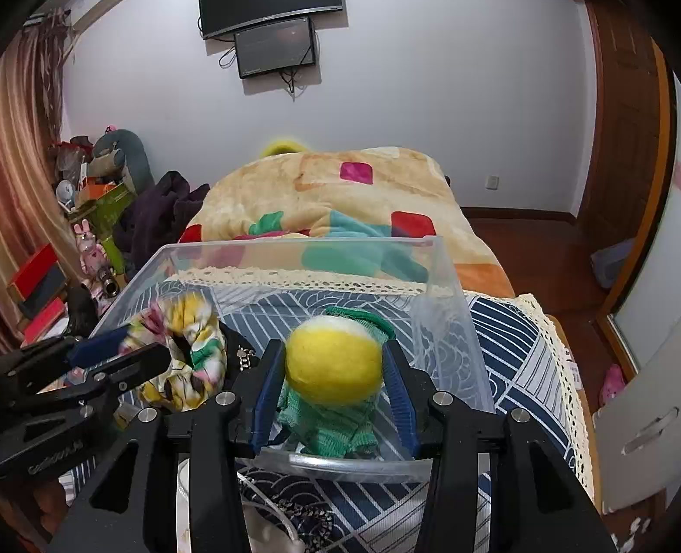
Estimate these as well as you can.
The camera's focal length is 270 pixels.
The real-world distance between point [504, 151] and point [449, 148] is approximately 1.3 feet.
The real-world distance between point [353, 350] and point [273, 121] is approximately 4.8 feet.
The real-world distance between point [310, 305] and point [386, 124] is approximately 4.4 feet.
